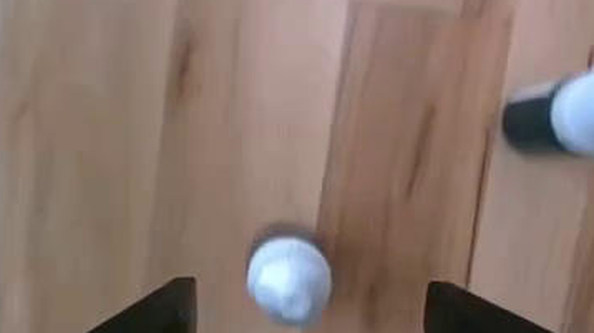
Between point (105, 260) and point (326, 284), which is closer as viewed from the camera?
point (326, 284)

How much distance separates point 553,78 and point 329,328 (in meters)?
0.089

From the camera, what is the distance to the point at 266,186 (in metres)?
0.141

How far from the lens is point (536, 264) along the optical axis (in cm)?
14.7

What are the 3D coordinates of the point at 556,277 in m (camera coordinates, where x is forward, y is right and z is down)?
(0.148, 0.071, 0.031)

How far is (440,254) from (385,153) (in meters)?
0.031

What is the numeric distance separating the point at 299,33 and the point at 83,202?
0.233 ft

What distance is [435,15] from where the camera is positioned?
0.474 feet

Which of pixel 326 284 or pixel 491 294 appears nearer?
pixel 326 284

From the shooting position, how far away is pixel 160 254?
0.139 m

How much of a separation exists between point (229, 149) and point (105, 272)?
4.6 cm

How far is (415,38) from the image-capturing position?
0.473 feet

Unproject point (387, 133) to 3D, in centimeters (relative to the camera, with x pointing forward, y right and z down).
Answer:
(14.4, 2.4, -0.8)

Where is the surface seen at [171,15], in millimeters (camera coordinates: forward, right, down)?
(139, -32, -38)

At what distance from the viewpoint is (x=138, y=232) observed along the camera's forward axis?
5.47 inches

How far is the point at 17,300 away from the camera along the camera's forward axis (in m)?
0.137

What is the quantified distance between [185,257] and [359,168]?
0.170 feet

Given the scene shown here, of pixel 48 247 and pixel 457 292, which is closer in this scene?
pixel 457 292

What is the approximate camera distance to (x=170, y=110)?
0.139m

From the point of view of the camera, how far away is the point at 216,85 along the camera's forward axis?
14.0 cm

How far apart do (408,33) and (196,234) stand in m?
0.076
